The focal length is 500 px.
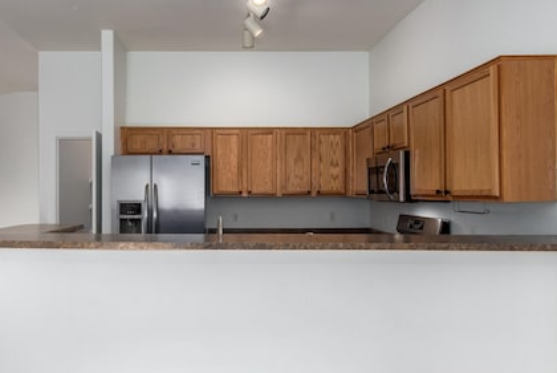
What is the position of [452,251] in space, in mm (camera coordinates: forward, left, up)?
(2369, -781, -294)

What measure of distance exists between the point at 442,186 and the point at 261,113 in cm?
276

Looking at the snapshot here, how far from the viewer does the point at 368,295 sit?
2.42 metres

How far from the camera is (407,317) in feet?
7.99

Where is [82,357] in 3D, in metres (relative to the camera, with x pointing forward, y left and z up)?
(2.30, 0.93, -0.81)

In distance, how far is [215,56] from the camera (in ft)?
17.9

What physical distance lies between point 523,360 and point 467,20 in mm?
2195

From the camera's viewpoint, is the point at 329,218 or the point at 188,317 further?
the point at 329,218

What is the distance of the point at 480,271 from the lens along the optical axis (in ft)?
8.06

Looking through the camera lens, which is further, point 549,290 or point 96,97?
point 96,97

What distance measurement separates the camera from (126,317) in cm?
232

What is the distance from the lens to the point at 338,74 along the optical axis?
18.6 ft

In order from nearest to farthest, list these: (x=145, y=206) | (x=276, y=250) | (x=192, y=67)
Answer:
(x=276, y=250), (x=145, y=206), (x=192, y=67)

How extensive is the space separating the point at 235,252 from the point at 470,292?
1115mm

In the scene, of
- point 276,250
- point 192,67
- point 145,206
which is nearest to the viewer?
point 276,250

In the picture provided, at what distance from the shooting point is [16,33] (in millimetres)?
4663

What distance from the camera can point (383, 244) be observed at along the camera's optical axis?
219 cm

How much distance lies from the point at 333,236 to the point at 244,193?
9.25 feet

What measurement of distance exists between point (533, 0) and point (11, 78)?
6296mm

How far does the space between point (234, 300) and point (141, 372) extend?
557mm

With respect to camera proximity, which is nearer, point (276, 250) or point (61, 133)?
point (276, 250)

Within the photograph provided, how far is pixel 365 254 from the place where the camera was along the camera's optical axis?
242cm

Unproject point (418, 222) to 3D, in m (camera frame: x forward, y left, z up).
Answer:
(4.28, -1.14, -0.29)
